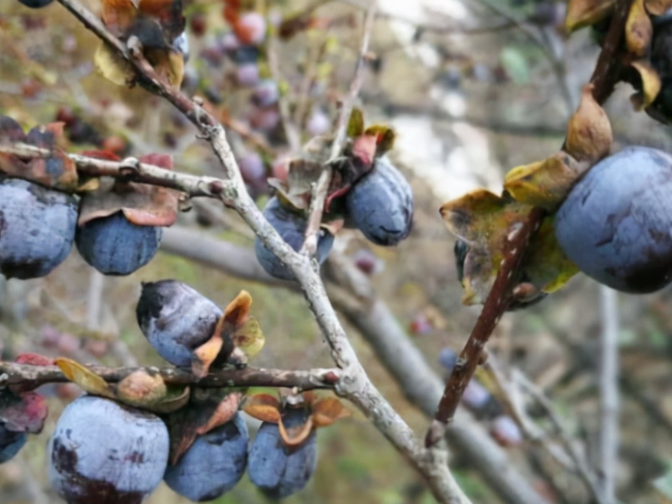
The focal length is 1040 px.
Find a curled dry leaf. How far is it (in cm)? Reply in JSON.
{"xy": [85, 378], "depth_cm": 14.9}
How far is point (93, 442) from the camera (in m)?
0.147
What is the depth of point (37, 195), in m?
0.157
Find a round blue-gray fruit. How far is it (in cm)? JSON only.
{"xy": [637, 222], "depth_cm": 13.0}
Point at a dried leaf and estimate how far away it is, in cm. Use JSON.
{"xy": [545, 181], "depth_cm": 13.5}
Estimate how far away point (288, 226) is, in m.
0.172
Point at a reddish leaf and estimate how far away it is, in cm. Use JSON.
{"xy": [22, 413], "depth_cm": 15.7}
